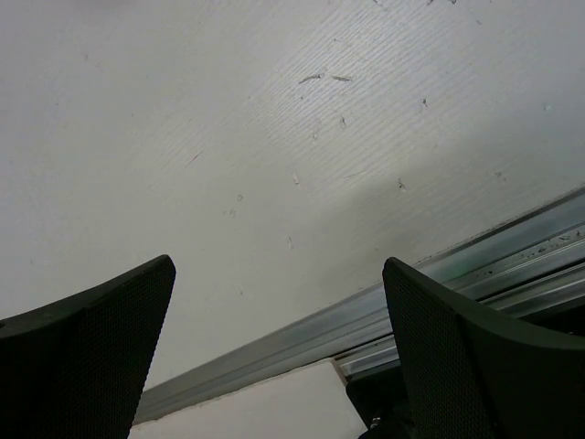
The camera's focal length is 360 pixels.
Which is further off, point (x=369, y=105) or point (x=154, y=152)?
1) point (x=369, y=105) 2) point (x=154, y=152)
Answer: 2)
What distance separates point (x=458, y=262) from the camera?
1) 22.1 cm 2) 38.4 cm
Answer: 1)
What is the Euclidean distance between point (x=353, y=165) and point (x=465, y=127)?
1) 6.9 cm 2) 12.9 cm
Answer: 1)
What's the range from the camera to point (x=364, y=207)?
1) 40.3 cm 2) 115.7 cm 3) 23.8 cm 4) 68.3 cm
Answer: 3)
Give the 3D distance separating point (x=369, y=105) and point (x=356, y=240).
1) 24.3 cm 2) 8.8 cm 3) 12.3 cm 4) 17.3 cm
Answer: 2)
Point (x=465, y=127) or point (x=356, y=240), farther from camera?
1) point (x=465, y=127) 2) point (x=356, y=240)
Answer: 2)
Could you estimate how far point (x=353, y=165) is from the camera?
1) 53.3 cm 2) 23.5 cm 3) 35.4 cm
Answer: 2)
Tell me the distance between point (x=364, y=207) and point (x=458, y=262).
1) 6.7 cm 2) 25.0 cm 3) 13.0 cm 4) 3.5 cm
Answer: 1)
